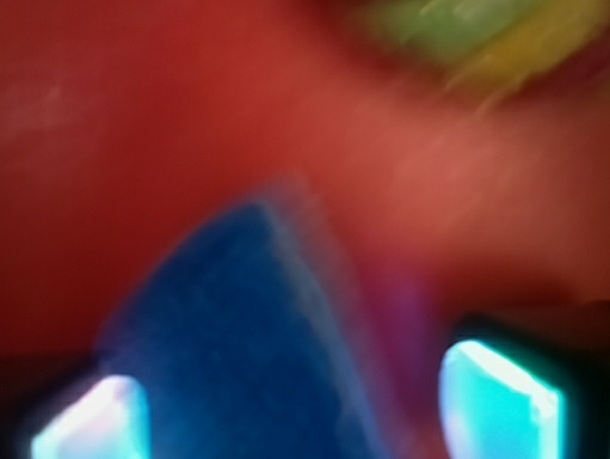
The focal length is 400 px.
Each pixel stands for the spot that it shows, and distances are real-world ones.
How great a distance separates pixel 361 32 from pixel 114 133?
1.81 inches

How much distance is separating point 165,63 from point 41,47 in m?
0.022

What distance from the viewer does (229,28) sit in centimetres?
6.5

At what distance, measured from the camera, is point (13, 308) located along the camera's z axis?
0.225 ft

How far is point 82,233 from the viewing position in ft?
0.224

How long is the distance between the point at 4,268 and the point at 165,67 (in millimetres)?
46

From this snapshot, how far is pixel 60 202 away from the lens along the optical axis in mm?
67

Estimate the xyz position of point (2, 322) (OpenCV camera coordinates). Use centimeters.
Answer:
(-5.6, 1.7, 6.9)

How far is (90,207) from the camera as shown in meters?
0.068

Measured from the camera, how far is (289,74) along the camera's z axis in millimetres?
67

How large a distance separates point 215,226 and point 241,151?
0.014 meters

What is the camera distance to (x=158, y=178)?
6.8 cm

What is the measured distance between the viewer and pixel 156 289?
7.1 cm

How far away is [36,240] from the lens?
0.222 feet

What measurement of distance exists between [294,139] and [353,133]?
0.035 feet

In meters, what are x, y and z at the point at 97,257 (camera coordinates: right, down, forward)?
(-0.037, 0.005, 0.069)

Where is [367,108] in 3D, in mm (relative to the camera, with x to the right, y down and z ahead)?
(11, -21, 68)
